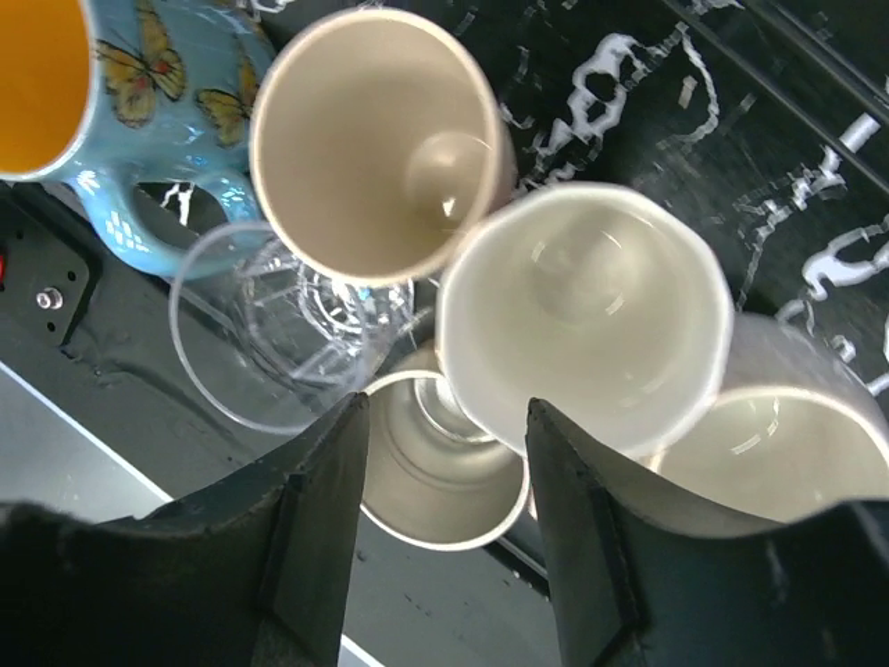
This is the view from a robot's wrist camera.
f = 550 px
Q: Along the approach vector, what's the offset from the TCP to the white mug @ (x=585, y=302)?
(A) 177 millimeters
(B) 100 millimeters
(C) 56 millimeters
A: B
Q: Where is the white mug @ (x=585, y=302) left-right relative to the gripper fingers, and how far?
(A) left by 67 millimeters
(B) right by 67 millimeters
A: B
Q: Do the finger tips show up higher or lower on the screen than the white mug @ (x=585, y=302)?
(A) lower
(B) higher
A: A
